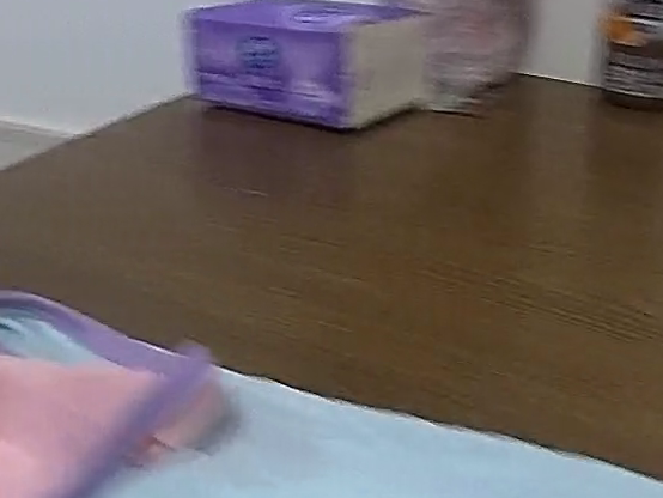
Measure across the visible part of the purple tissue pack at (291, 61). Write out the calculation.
Actual span ≈ 16.1 cm
Edges: (188, 54), (426, 71)
Span in pixels = √((426 − 188)² + (71 − 54)²) = 239 px
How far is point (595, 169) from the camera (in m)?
0.497
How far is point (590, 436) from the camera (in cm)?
28.2
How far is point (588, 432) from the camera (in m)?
0.284
